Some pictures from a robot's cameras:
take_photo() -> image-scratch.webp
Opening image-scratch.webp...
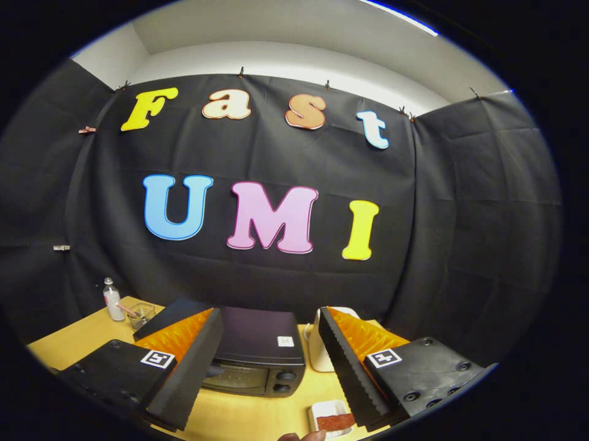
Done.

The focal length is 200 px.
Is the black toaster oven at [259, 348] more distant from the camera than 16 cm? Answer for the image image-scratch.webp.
Yes
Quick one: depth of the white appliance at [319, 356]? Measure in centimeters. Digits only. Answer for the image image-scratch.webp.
39.4
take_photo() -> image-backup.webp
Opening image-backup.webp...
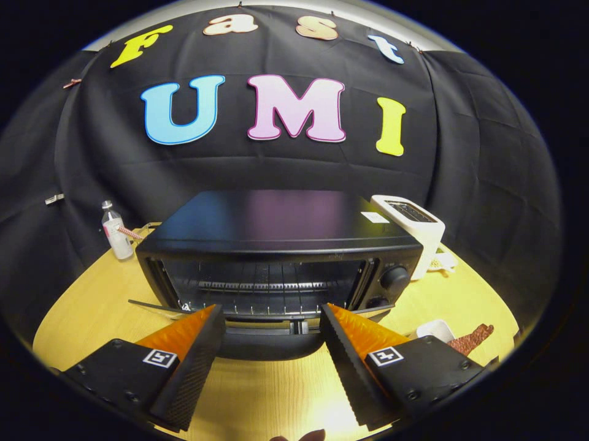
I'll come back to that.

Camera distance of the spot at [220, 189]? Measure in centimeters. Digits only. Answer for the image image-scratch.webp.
75.5
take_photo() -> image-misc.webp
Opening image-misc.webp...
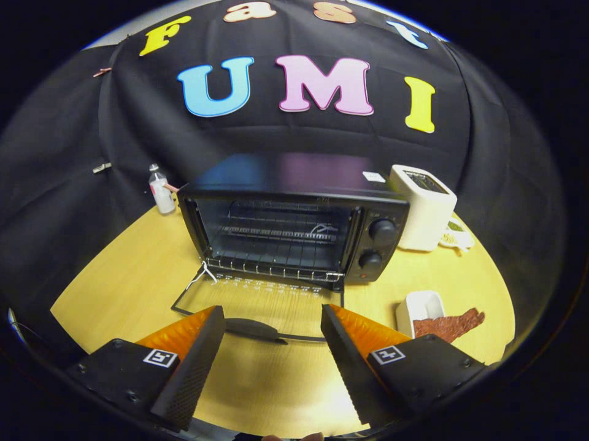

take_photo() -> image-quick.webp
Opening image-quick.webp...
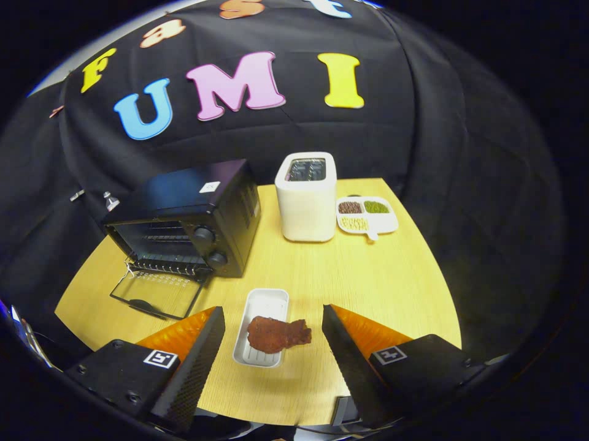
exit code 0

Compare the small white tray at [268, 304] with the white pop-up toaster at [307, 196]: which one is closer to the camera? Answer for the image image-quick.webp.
small white tray
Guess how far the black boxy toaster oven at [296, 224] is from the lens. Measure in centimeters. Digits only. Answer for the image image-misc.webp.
41.7
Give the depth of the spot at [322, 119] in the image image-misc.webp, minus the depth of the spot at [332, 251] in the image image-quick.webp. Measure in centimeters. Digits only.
21.7
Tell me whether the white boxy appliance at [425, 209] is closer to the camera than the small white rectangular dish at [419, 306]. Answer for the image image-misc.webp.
No
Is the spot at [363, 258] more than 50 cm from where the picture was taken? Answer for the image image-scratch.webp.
Yes
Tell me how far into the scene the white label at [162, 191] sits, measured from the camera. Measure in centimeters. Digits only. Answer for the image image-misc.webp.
49.3
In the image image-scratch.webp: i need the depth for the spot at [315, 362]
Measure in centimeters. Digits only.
39.0
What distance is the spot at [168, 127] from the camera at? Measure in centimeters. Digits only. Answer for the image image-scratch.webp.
69.4
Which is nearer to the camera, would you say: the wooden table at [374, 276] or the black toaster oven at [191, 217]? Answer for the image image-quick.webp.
black toaster oven
